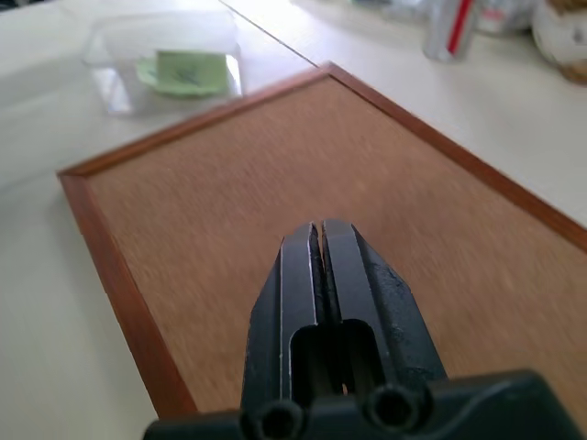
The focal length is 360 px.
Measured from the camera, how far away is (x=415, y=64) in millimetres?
430

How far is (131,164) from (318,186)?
0.164 metres

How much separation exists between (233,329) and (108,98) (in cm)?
31.8

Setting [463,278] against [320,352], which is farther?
[463,278]

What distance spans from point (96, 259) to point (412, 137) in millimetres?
284

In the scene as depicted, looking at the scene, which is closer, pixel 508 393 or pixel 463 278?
pixel 508 393

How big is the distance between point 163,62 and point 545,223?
371 millimetres

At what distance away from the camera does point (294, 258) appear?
0.078 metres

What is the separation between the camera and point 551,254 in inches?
9.88

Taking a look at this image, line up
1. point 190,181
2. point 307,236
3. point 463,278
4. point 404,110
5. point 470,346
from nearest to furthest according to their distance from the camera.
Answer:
point 307,236 → point 470,346 → point 463,278 → point 190,181 → point 404,110

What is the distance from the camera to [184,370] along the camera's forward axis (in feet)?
0.669

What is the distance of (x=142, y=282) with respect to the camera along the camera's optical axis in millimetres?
239

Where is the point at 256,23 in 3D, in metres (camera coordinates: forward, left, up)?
(0.506, 0.049, 0.280)

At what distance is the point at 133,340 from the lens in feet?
0.703

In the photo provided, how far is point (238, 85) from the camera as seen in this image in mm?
394

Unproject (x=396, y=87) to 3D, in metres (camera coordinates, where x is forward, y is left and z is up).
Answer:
(0.398, -0.117, 0.148)

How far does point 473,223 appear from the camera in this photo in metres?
0.270

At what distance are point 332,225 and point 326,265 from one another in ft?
0.044

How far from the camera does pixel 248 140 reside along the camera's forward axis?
1.097 feet

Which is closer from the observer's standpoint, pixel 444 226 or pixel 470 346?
pixel 470 346

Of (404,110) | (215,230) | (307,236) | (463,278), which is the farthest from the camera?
(404,110)

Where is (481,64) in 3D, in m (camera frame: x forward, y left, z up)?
(0.429, -0.229, 0.189)

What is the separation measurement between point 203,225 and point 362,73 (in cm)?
27.2
